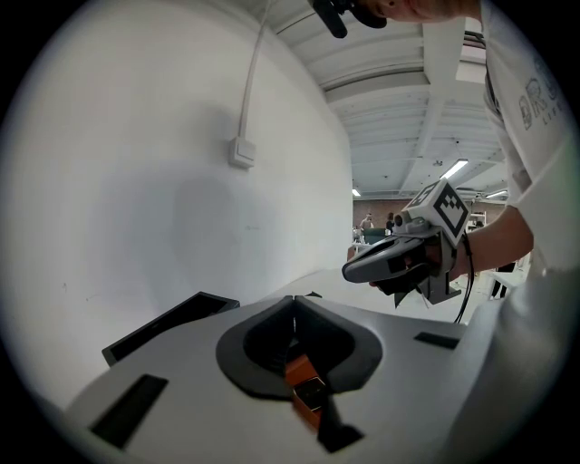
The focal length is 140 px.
What's farther from the viewpoint: the spot at 267,205 or the spot at 318,192? the spot at 318,192
What's farther from the viewpoint: the spot at 285,124 or the spot at 246,275? the spot at 285,124
What's farther from the viewpoint: the spot at 200,189 or the spot at 217,255? the spot at 217,255
Find the distance between the spot at 285,124 and the spot at 200,189. [cm] No need to be exact. About 57 centimeters, straight-line.
How far away does the spot at 189,272 sit from the point where this was shot in cm? No need to be exact. Around 32 centimeters.
